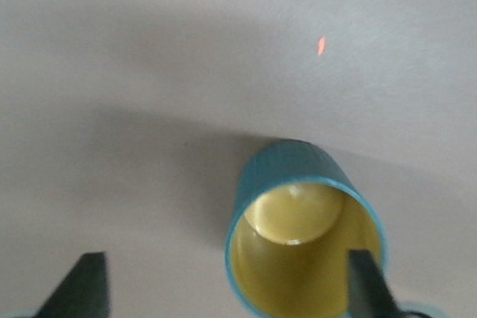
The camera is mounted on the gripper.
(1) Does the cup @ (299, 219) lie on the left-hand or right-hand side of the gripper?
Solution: It's right for the cup @ (299, 219).
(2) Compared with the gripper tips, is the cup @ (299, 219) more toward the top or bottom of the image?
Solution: The cup @ (299, 219) is closer to the top edge than the gripper tips.
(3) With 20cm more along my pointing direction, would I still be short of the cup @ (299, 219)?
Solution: No.
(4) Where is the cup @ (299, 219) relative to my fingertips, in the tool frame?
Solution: The gripper should go 3.9cm to the right, 4.7cm down and 15.9cm forward.
